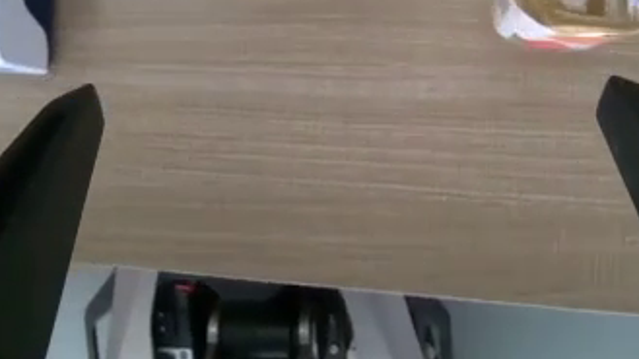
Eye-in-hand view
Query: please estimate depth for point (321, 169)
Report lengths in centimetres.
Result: 38.8 centimetres
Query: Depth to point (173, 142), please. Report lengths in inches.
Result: 15.9 inches
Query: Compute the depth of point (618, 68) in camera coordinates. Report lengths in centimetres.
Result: 35.1 centimetres
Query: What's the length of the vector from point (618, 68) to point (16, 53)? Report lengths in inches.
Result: 14.0 inches
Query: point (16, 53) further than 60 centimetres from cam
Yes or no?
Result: no
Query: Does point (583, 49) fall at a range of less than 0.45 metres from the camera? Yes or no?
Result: yes
